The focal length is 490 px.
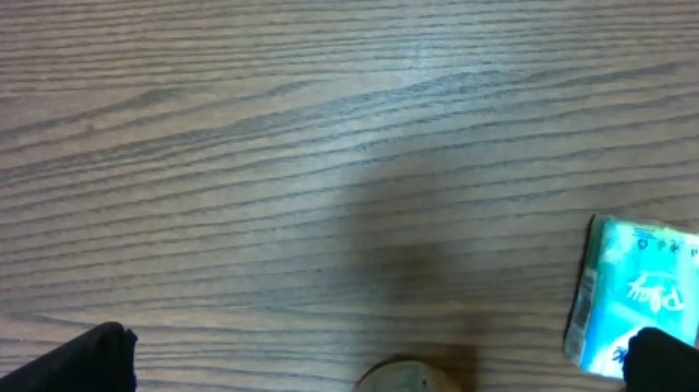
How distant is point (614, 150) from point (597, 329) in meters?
0.09

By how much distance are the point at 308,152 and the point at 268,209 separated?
3.7 centimetres

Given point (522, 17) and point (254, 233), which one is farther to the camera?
point (254, 233)

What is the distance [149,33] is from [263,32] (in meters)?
0.06

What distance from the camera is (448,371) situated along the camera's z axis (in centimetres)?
25.7

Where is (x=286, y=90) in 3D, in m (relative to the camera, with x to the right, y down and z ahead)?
(-0.032, -0.055, 0.256)

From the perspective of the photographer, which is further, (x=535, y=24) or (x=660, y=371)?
(x=535, y=24)

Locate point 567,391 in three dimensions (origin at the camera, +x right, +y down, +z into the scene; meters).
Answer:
(0.114, 0.102, 0.249)

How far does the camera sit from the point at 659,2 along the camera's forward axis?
0.742 feet

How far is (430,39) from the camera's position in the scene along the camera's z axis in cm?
24.4

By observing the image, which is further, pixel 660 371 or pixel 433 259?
pixel 433 259

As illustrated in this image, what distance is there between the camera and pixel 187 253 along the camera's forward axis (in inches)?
10.68

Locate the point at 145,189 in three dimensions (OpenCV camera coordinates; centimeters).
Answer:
(-10.9, -0.4, 27.1)

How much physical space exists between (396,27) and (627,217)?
6.04 inches

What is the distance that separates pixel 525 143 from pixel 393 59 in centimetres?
8.0

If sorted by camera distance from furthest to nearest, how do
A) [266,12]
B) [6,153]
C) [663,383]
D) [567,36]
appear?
[6,153]
[266,12]
[567,36]
[663,383]

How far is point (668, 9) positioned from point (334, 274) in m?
0.22

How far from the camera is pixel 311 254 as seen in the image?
0.859 feet

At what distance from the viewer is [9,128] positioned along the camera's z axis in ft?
0.92

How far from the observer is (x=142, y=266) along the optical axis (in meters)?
0.28

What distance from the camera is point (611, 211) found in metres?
0.24

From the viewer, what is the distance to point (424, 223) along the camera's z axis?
25.2 cm

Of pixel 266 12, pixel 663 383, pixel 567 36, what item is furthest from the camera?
pixel 266 12
